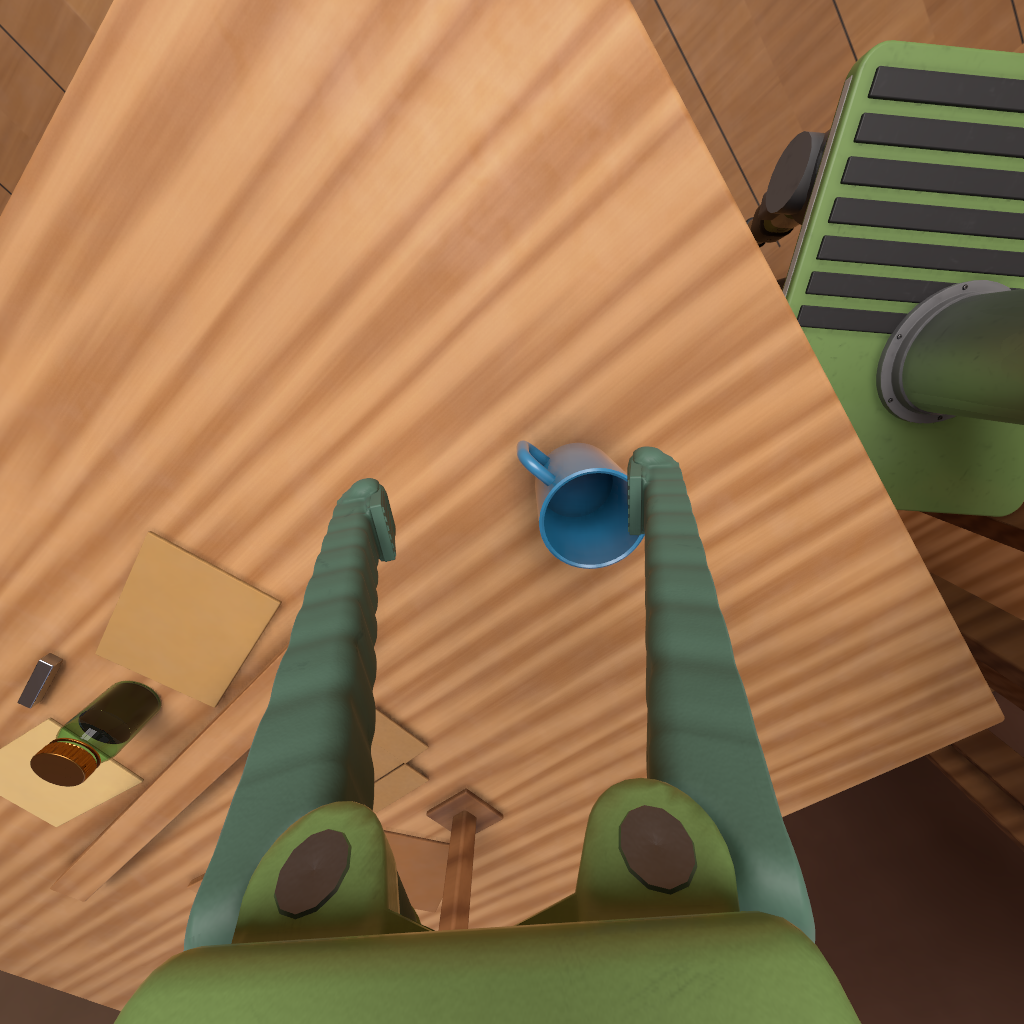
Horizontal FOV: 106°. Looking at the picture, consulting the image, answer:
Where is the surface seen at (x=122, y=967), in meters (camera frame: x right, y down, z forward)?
(-0.852, 0.996, 0.836)

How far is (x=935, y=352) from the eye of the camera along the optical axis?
1.700 ft

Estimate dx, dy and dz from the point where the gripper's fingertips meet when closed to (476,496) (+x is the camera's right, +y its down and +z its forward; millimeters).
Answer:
(-36, -6, 183)

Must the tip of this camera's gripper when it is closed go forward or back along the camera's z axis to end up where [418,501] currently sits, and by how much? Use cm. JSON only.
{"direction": "forward", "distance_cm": 18.6}

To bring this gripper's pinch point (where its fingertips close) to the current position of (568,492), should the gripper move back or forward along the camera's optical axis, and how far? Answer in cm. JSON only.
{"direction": "forward", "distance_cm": 17.5}

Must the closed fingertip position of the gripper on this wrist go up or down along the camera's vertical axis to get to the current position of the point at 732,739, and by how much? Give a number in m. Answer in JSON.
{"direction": "down", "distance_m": 0.049}

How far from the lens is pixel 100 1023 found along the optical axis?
1671mm

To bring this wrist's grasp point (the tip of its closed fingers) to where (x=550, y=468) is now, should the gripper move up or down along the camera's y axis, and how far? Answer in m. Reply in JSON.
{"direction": "up", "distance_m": 0.029}

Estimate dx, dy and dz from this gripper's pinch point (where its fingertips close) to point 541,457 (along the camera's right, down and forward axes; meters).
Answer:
(0.031, -0.042, 0.136)

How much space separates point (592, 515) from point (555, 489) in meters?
0.124

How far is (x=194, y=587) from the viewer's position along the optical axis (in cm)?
45.6

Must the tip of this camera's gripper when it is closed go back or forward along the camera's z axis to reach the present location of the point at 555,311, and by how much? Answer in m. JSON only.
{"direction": "forward", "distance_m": 0.115}

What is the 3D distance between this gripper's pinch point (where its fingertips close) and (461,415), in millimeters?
180

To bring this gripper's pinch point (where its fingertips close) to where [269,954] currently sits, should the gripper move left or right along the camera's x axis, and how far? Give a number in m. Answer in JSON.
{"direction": "left", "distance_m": 0.022}

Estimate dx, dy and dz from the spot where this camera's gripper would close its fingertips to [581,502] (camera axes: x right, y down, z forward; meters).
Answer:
(0.077, 0.001, 0.179)

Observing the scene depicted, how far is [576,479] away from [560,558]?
0.111m

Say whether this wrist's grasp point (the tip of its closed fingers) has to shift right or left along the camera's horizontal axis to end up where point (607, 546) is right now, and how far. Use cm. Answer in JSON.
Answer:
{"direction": "right", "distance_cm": 8.9}

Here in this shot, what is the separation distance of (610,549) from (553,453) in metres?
0.111

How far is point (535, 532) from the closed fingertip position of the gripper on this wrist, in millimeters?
205

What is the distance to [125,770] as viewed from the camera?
0.583 m
